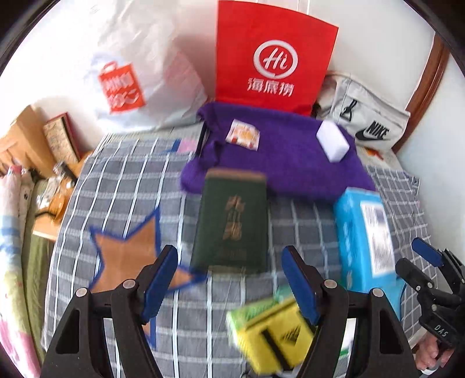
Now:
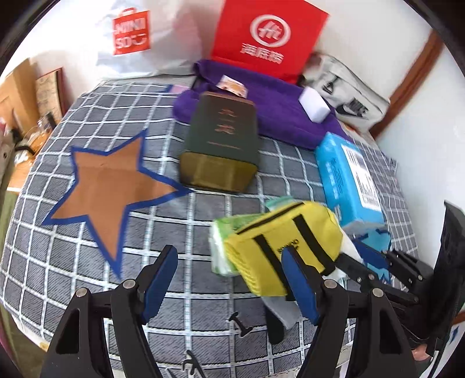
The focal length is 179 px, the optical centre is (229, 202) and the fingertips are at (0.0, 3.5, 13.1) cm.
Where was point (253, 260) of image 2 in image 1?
[258, 350]
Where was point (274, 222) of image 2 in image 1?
[279, 315]
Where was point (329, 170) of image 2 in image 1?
[345, 232]
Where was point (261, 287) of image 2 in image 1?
[263, 369]
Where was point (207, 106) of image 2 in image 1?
[213, 195]
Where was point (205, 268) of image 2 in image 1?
[223, 341]
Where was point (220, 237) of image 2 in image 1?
[234, 326]
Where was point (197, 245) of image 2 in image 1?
[216, 326]
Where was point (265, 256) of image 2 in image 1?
[268, 346]
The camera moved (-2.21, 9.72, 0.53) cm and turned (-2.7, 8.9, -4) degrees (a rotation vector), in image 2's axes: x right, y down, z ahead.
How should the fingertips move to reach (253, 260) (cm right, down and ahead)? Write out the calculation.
In image 1: (258, 350)
Lens distortion: too large to triangulate
Depth ≈ 13.3 cm
Right of the camera ≈ 1.8 cm
Down from the camera ≈ 4.5 cm
From the fingertips = (right, down, depth) - fingertips = (1.8, 4.5, 13.3) - (0.0, 3.5, 13.1) = (1.8, 1.0, 0.2) cm
Would closing now pinch that exact spot? maybe
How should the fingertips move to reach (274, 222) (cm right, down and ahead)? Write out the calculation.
In image 1: (279, 315)
Lens distortion: too large to triangulate
Depth ≈ 16.4 cm
Right of the camera = (x - centre x) · depth / focal length = (274 - 229) · 16.4 / 179 = 4.1 cm
Down from the camera = (y - centre y) · depth / focal length = (222 - 202) · 16.4 / 179 = 1.8 cm
From the fingertips = (right, down, depth) - fingertips = (4.1, 1.8, 16.4) - (0.0, 3.5, 13.1) = (4.1, -1.7, 3.3) cm
Would closing now pinch that exact spot? no
